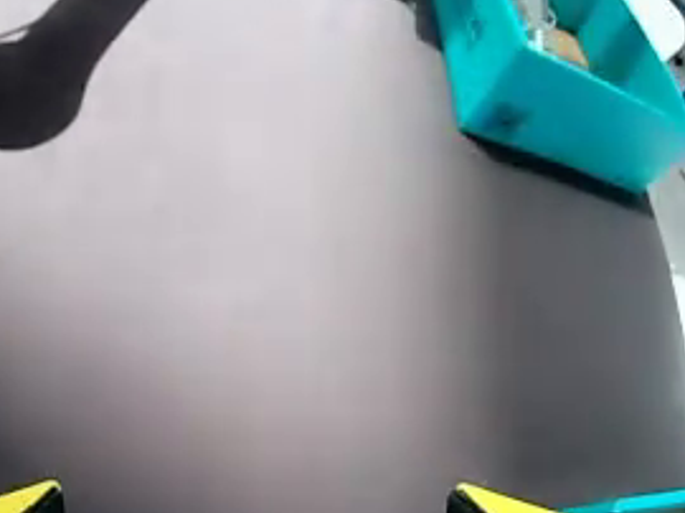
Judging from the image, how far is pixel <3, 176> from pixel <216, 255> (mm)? around 203 millimetres
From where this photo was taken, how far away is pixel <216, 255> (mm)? around 424 millimetres
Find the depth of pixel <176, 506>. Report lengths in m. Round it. around 0.32 metres
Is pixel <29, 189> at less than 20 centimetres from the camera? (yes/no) no
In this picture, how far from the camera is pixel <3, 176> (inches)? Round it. around 15 inches
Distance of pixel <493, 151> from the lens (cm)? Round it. around 60 centimetres
